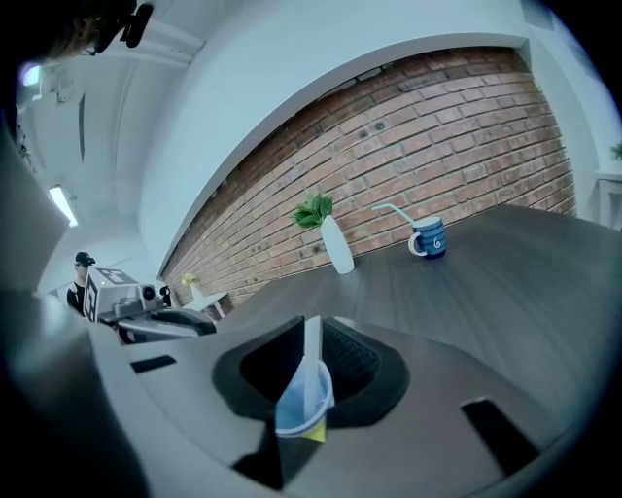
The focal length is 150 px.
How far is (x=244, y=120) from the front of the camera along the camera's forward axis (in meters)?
0.504

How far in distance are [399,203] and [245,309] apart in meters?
0.755

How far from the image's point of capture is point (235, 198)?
2.664 feet

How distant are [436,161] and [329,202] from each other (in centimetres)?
43.4

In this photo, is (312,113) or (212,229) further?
(212,229)

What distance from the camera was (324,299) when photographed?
1.309 ft

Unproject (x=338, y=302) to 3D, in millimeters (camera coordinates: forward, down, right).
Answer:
(350, 142, 70)

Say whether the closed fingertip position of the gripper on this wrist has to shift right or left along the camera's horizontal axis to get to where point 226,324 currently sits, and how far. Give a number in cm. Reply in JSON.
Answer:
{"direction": "left", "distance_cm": 32.0}

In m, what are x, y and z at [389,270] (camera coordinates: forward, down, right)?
(0.379, 0.069, 0.219)

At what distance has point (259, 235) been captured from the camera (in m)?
0.813

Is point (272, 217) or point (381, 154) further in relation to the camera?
point (272, 217)

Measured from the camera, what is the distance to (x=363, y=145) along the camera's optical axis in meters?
0.480

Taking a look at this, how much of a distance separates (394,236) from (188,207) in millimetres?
1289

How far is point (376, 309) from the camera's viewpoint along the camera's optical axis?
264 millimetres

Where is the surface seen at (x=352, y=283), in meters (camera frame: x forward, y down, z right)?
(0.412, 0.109, 0.121)

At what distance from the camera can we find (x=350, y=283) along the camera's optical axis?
0.416 meters

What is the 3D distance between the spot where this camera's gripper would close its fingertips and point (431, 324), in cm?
20.6

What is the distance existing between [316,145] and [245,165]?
1.383 ft

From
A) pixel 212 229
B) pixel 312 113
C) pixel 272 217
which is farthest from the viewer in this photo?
pixel 212 229

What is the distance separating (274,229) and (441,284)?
28.15 inches

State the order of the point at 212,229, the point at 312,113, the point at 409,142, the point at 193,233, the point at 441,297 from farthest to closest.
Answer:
the point at 193,233 > the point at 212,229 > the point at 312,113 > the point at 409,142 > the point at 441,297

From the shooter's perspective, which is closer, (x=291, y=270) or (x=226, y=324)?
(x=226, y=324)

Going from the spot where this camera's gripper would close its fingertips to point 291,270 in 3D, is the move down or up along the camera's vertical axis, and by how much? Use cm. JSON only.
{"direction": "down", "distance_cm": 8.3}

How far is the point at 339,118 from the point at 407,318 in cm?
69.5

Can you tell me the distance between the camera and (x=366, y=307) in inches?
11.15

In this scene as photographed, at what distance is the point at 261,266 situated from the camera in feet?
2.883

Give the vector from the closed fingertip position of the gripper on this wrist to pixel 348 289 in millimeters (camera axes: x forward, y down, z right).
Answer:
(283, 67, 111)
